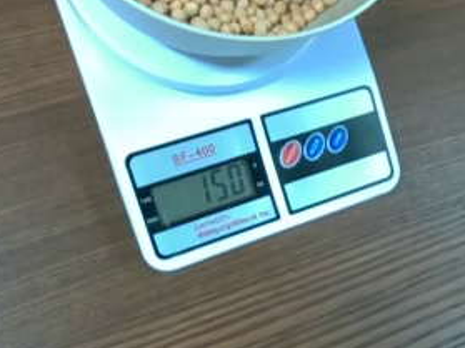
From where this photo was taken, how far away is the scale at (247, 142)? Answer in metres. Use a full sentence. Seen from the camera, the scale at (247, 142) lies at a depth of 0.286 m.
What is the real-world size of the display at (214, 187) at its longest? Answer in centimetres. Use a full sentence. The span of the display at (214, 187) along its longest direction is 5.1 cm.
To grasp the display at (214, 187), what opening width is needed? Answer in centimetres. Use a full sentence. Side to side, the width of the display at (214, 187) is about 2.1 cm.
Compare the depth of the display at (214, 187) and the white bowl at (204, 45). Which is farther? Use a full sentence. When the display at (214, 187) and the white bowl at (204, 45) are compared by camera distance, the farther is the display.
